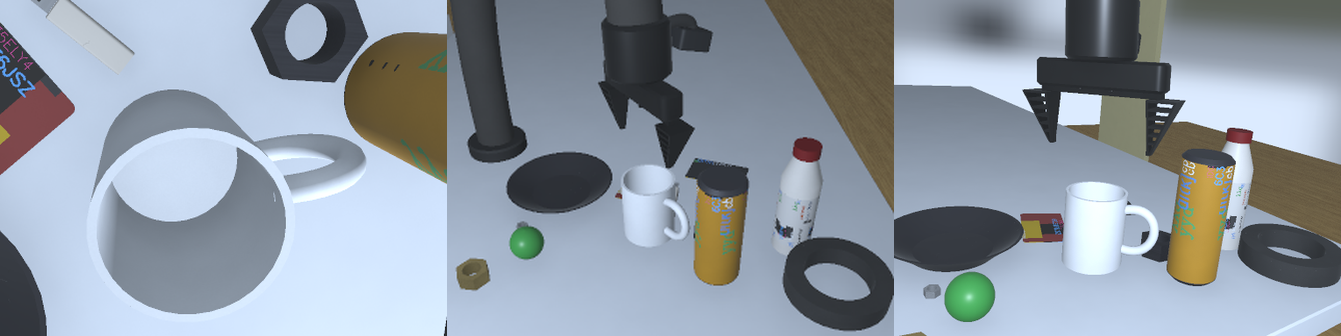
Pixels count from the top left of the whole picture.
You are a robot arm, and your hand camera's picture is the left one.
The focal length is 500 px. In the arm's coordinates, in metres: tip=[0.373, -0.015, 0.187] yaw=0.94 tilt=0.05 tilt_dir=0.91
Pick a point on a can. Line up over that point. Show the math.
Can: at (432, 106)
Spot straight below the gripper: (170, 167)
Error right in the picture ≈ 0.080 m
Error up in the picture ≈ 0.038 m
Picture right, in the arm's axes = (cos(yaw), sin(yaw)) = (cos(0.94), sin(0.94)) = (0.590, 0.808)
Picture up, in the arm's axes = (-sin(yaw), cos(yaw)) = (-0.808, 0.590)
Move = error right * picture right + error up * picture up = 0.080 * (0.590, 0.808) + 0.038 * (-0.808, 0.590) = (0.016, 0.087) m
Goal = tip + move = (0.373, -0.015) + (0.016, 0.087) = (0.389, 0.072) m
Length of the move = sqrt(0.016^2 + 0.087^2) = 0.088 m
Lined up before the move (within 0.02 m)? 0.088 >= 0.02, so no
